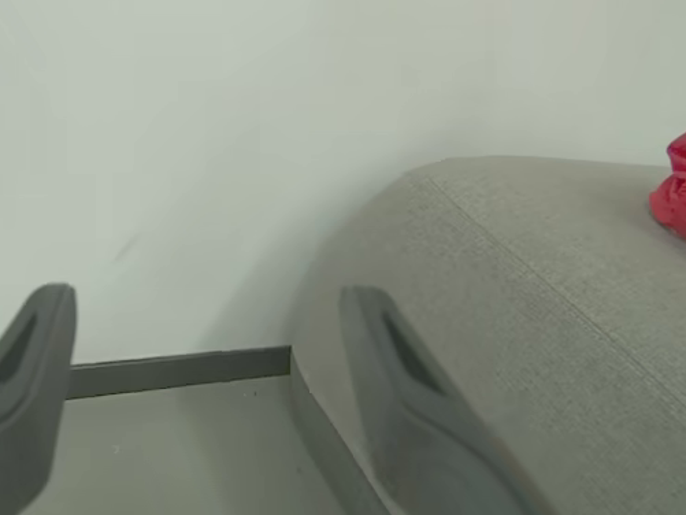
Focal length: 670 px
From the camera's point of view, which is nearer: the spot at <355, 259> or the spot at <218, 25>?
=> The spot at <218, 25>.
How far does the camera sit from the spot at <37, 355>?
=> Around 8.4 cm.
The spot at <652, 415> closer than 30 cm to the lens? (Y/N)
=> N.
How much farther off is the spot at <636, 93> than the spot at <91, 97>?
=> Around 29.6 cm.
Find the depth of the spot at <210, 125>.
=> Around 51.7 cm.
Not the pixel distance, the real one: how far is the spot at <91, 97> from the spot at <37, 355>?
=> Around 41.1 cm.
